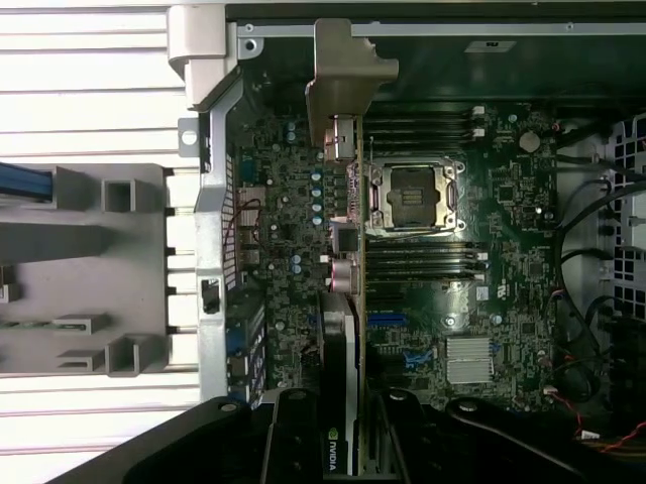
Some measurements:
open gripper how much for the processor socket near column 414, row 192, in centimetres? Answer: 8.3cm
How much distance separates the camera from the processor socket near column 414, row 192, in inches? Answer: 14.9in
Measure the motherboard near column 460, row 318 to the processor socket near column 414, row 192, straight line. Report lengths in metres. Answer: 0.131m
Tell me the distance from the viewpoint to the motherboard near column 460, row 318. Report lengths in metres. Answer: 0.386m
